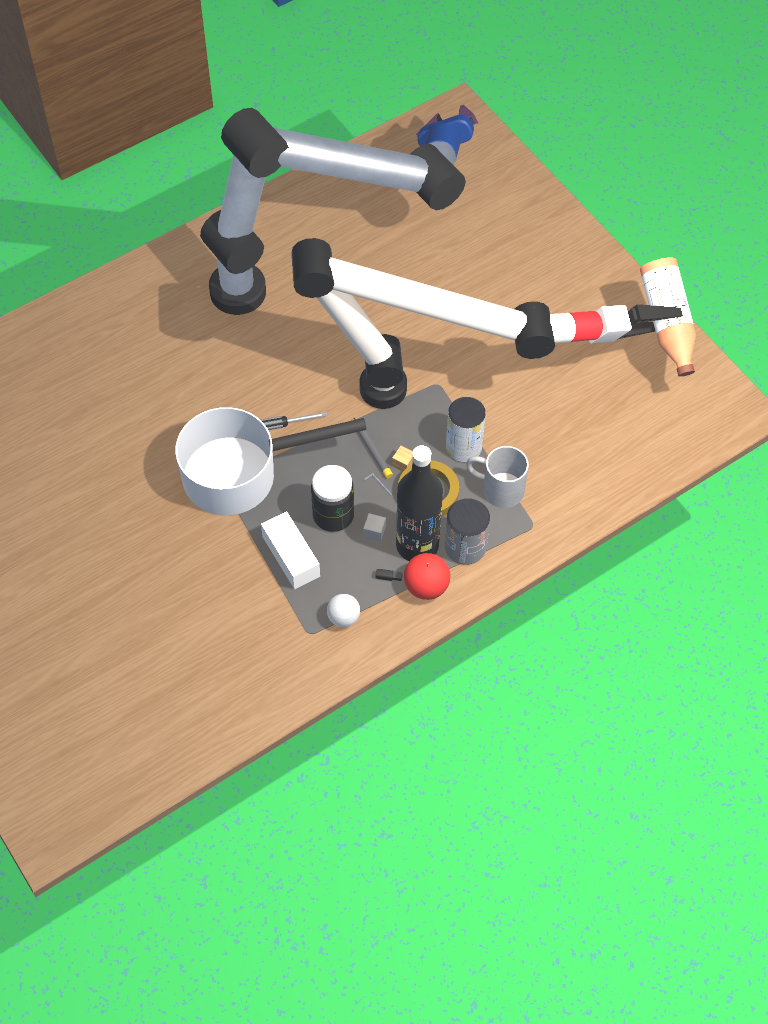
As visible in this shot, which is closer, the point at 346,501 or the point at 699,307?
the point at 346,501

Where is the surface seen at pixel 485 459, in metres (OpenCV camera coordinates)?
(0.179, -0.092, 2.854)

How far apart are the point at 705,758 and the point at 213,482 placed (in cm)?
138.6

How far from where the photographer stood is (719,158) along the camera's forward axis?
450.9 cm

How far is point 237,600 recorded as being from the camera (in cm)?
280.3

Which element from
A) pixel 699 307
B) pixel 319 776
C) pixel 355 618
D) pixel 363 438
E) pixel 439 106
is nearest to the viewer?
pixel 355 618

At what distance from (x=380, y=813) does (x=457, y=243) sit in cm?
125.3

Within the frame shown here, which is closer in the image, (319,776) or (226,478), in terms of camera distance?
(226,478)

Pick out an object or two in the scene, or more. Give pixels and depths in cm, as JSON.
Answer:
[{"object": "block", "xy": [402, 458], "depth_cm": 291.1}, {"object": "marker", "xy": [375, 453], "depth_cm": 293.4}]

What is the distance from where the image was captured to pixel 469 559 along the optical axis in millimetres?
2818

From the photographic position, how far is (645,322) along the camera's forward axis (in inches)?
114.85

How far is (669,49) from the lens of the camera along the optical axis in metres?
4.717

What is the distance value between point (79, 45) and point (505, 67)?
1.259 meters

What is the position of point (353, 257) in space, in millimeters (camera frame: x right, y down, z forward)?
(-60, -499, 3179)

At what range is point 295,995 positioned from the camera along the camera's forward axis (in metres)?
3.359

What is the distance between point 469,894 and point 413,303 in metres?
1.398

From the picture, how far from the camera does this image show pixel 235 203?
9.493 ft

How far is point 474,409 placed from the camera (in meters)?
2.854
